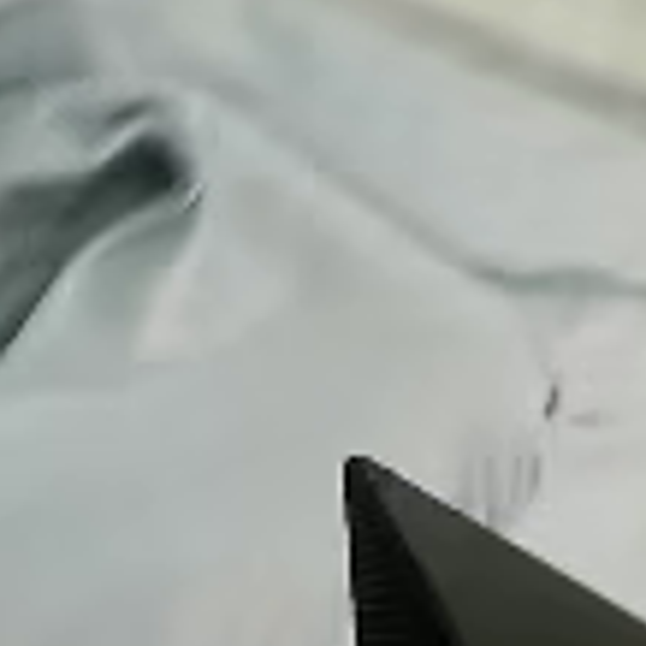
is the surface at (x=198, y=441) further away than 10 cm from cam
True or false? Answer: true
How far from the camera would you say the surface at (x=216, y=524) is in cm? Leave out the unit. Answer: 33.5
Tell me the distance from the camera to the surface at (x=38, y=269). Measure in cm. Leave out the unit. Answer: 26.4
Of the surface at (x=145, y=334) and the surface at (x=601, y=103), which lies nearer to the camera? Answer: surface at (x=145, y=334)
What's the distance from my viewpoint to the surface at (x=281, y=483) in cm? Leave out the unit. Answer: 34.6
